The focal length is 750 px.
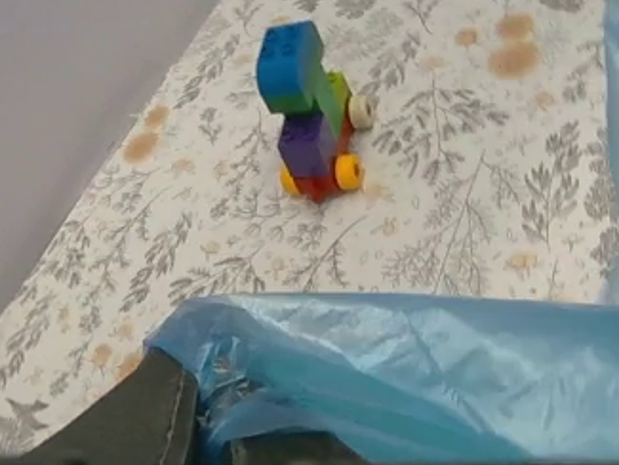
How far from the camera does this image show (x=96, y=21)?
0.738 m

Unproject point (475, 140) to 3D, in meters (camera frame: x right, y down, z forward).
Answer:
(0.125, -0.070, 0.591)

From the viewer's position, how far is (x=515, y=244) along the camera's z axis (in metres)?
0.524

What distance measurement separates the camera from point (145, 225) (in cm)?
67.1

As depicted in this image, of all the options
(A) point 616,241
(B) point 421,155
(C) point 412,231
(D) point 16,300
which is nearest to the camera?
(A) point 616,241

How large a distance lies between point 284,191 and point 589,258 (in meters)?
0.244

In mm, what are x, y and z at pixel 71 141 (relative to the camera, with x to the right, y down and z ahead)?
(-242, -92, 738)

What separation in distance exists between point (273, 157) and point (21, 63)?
0.254 m

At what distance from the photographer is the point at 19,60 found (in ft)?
2.209

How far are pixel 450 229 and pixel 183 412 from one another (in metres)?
0.475

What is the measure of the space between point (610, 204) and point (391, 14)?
29.8 centimetres

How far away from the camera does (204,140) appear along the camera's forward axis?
2.329ft

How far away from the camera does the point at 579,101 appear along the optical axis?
57.7 centimetres

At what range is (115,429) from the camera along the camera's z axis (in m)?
0.083

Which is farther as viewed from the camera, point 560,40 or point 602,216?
point 560,40

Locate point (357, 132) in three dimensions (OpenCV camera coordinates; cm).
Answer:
(3.9, -8.4, 64.2)

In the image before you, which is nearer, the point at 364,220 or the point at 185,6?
the point at 364,220

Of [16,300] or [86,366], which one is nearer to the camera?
[86,366]

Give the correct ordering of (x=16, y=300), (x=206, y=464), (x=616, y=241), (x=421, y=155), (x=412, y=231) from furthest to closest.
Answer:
1. (x=16, y=300)
2. (x=421, y=155)
3. (x=412, y=231)
4. (x=616, y=241)
5. (x=206, y=464)

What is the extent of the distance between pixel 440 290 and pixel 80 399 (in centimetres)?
29.1

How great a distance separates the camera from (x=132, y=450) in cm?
7.7

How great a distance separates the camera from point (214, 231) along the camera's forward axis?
0.634 m

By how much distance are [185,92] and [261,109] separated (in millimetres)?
107
